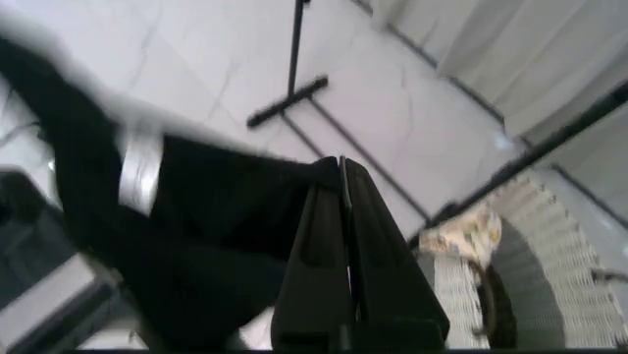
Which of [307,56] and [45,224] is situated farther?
[307,56]

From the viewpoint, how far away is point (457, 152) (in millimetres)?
1308

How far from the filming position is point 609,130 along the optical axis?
1050mm

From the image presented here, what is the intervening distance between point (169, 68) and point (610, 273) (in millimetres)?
1518

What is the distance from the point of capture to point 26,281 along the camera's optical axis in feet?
1.517

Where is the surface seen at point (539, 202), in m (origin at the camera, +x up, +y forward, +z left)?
(-0.058, 0.757, -0.551)

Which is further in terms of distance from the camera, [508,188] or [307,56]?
[307,56]

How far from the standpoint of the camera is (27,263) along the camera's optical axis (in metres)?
0.472

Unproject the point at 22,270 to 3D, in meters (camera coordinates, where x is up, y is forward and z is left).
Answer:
(-0.138, 0.467, 0.429)

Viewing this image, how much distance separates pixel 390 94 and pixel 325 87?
0.949 ft

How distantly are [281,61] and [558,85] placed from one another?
3.574 feet

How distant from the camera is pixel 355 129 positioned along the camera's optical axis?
4.256ft

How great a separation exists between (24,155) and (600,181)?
209.1 centimetres

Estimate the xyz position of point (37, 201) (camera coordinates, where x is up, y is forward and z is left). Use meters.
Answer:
(-0.037, 0.509, 0.442)

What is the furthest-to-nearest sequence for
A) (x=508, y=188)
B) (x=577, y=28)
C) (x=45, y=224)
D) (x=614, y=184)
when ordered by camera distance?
(x=614, y=184) > (x=577, y=28) > (x=508, y=188) > (x=45, y=224)

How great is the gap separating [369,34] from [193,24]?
2.704 feet

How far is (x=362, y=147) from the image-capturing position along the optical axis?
1.257 m

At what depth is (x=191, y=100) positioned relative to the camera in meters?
1.253

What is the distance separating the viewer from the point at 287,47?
4.715 ft

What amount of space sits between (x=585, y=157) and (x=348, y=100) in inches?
37.21

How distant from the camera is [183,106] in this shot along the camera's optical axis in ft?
4.057

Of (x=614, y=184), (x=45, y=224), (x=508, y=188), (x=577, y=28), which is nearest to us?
(x=45, y=224)
